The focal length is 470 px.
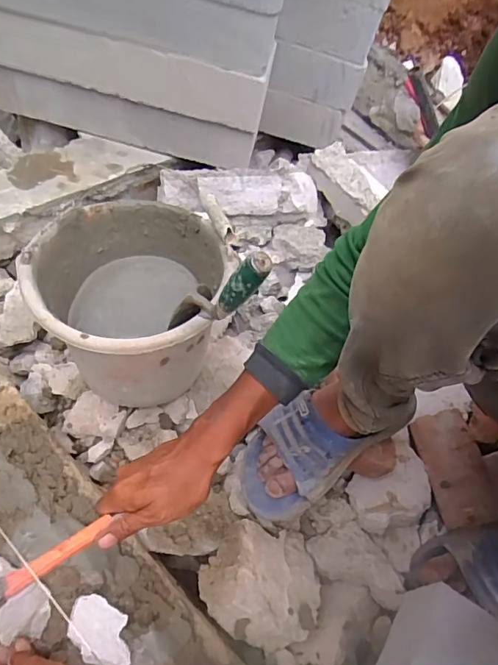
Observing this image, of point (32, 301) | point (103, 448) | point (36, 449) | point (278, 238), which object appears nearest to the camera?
point (32, 301)

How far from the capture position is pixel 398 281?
0.243 meters

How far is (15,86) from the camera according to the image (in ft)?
3.115

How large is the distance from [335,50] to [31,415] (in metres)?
0.899

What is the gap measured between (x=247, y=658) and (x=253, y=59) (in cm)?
96.5

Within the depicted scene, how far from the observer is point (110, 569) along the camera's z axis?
19.87 inches

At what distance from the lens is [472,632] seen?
484 millimetres

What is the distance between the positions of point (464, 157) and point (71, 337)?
424 mm

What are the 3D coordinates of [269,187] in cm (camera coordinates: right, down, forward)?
(4.0, -27.6, 91.7)

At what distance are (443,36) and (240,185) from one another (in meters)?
1.383

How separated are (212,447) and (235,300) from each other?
150 mm

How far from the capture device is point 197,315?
1.770 feet

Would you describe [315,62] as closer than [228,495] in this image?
No

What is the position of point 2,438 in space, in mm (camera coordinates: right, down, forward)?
(-304, 131, 573)

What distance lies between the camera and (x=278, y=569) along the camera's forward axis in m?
0.590

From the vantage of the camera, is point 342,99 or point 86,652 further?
point 342,99

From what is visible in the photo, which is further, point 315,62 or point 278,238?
point 315,62

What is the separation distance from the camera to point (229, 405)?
46.5 cm

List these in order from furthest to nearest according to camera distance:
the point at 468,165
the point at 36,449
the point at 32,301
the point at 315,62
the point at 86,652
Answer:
the point at 315,62
the point at 36,449
the point at 32,301
the point at 86,652
the point at 468,165

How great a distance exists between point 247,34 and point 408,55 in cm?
114.5

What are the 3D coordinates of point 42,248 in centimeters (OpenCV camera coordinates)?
(-26.6, -10.8, 61.1)

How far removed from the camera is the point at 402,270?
9.41 inches

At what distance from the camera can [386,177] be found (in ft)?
3.527
